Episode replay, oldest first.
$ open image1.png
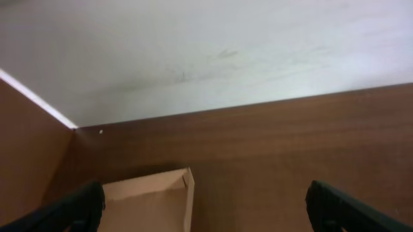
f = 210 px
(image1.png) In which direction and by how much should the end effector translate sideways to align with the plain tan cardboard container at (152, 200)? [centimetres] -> left 12.1 centimeters
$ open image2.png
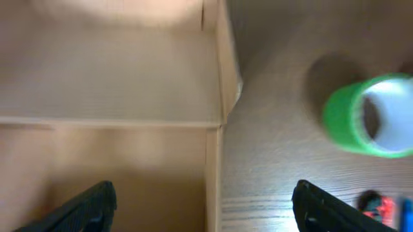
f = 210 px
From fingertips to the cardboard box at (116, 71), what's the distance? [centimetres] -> 14.6 centimeters
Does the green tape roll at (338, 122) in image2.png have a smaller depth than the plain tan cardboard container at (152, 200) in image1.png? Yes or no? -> yes
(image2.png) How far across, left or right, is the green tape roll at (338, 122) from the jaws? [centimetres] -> right 15.7 centimeters
